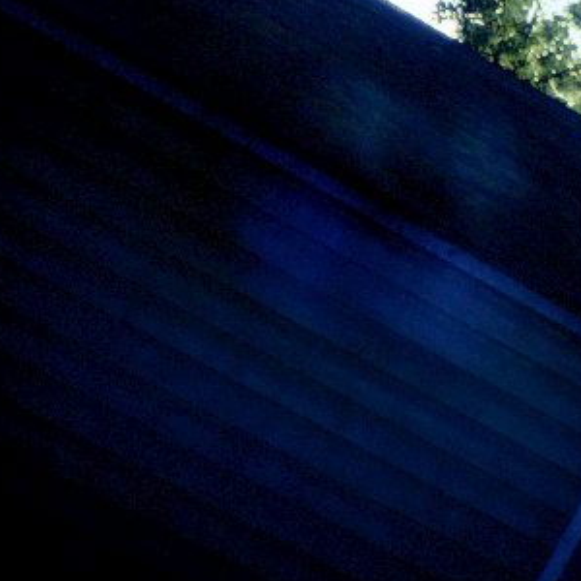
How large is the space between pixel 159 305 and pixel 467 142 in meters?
2.00

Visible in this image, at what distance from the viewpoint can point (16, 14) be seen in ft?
7.70

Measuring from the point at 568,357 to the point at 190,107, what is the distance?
2.58 meters

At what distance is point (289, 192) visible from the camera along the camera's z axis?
3.56 m

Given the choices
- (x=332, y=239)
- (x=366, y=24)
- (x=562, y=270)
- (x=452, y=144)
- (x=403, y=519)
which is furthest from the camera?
(x=366, y=24)

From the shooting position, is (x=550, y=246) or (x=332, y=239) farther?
(x=332, y=239)

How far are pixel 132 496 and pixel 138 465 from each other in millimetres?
182

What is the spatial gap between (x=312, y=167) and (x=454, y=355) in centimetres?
178

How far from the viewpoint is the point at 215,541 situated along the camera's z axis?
13.0 feet

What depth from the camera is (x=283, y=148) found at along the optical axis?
2.30 meters

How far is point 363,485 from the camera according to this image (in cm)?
381

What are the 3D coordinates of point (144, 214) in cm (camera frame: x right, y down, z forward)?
(-80, -45, 369)

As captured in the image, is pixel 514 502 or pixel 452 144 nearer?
pixel 452 144

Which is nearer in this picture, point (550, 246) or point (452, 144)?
point (550, 246)

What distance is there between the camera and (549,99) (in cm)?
775

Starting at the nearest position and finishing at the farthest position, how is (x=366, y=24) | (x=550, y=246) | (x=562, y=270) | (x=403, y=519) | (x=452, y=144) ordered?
1. (x=562, y=270)
2. (x=550, y=246)
3. (x=452, y=144)
4. (x=403, y=519)
5. (x=366, y=24)

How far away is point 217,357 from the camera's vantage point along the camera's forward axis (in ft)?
12.4

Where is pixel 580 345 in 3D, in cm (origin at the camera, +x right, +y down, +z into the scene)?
(171, 33, 351)

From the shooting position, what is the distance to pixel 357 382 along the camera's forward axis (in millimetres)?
3709

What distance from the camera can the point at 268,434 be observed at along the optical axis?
3.83m

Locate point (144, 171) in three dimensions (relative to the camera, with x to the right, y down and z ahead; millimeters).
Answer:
(-803, -688, 3643)

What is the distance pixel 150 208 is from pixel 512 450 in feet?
8.30

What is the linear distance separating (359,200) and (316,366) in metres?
1.61
